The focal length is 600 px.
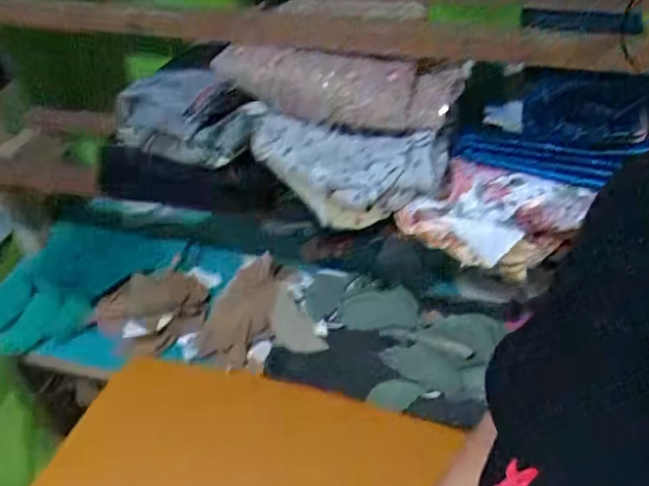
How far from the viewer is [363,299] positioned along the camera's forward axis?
933 millimetres

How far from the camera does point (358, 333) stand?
0.888 meters

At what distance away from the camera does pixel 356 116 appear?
58.5 centimetres

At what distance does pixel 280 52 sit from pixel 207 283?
560mm

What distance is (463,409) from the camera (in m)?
0.778

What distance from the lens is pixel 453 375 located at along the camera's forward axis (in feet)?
2.671

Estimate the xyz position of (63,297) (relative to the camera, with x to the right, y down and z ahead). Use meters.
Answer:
(-0.426, 0.089, 0.970)

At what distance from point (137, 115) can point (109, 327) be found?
44.0cm

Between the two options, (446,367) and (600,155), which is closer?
(600,155)

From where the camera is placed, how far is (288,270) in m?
0.972

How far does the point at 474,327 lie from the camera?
0.864 m

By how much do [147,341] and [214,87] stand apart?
428mm

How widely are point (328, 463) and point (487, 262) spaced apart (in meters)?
0.305

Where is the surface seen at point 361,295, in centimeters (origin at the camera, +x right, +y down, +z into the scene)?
(5.8, 8.3, 93.8)

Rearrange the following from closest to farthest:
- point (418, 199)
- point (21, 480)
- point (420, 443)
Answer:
1. point (418, 199)
2. point (420, 443)
3. point (21, 480)

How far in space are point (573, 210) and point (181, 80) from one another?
0.445 metres

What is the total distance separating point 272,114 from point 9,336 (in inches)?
24.13

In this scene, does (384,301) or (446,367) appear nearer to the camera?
(446,367)

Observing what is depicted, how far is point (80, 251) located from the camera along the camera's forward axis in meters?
1.049

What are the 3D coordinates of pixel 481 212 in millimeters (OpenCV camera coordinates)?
(167, -33, 632)

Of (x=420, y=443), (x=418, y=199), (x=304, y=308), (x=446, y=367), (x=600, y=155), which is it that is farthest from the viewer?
(x=304, y=308)

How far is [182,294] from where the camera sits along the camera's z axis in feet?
3.429

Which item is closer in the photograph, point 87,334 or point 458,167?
point 458,167
